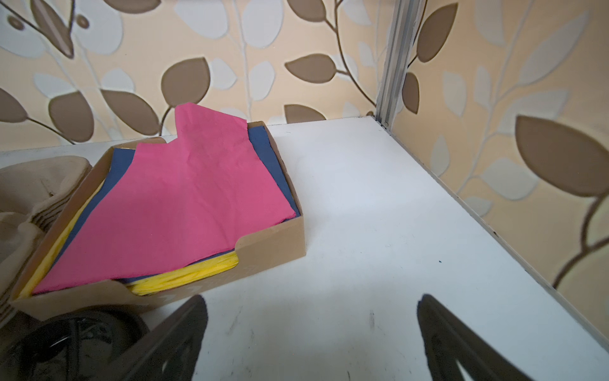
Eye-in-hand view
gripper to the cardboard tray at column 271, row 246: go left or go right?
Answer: Left
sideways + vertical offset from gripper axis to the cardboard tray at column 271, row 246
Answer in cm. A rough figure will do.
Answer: 4 cm to the left, 5 cm down
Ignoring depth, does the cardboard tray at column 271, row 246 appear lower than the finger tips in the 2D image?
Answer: No
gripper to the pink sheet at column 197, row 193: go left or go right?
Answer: Left
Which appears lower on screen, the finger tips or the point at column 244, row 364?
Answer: The point at column 244, row 364
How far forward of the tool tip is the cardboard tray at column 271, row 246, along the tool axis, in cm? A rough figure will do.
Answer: Roughly 9 cm
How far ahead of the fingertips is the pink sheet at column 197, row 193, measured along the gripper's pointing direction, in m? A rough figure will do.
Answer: Roughly 0.12 m
